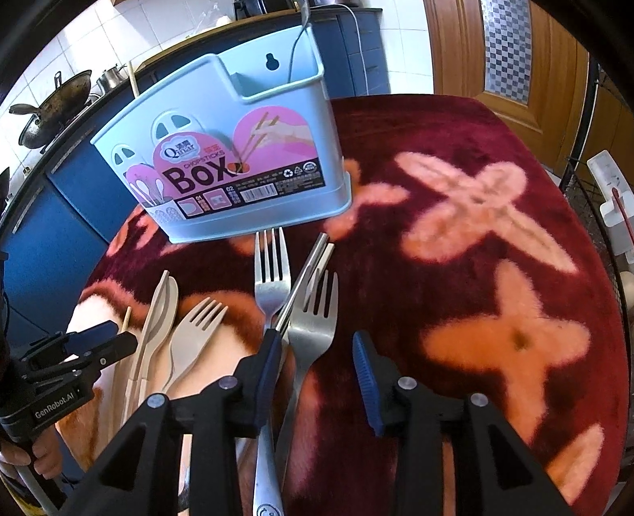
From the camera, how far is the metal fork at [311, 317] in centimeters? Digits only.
12.8
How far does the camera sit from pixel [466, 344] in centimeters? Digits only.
10.2
